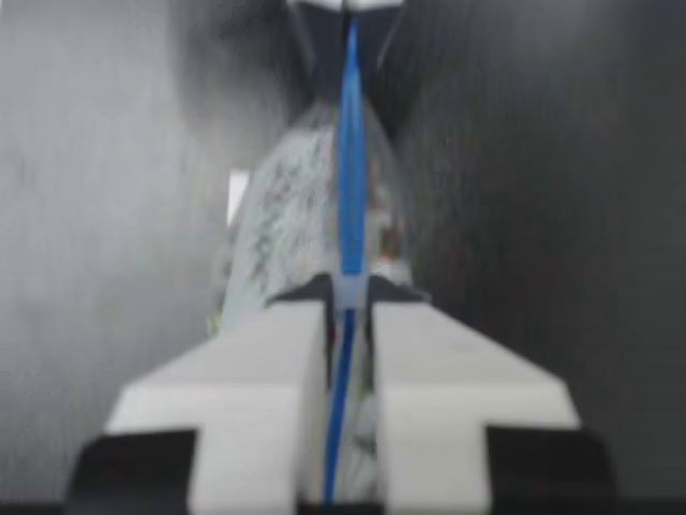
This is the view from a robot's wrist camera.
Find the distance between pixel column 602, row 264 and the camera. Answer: 11.8 inches.
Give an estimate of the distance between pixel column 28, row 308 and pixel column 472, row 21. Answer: 8.5 inches.
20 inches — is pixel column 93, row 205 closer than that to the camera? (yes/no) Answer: Yes.
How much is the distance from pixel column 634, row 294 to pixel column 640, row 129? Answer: 2.9 inches.
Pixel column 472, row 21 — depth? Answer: 11.4 inches.
